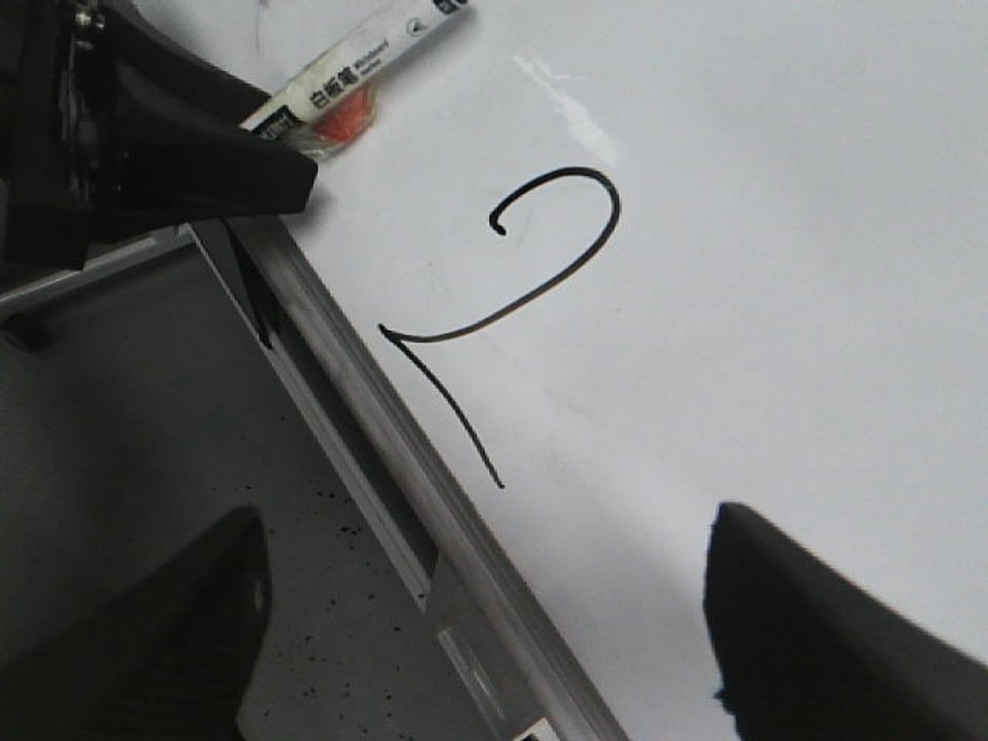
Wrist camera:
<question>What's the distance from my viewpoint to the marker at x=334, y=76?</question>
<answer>Around 0.271 m</answer>
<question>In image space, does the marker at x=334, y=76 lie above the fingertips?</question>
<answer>Yes</answer>
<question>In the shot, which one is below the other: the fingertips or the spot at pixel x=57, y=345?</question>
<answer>The fingertips</answer>
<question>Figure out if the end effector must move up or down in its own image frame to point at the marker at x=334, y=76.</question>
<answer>Up</answer>
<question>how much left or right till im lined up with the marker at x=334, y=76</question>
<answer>0.057 m to the left</answer>
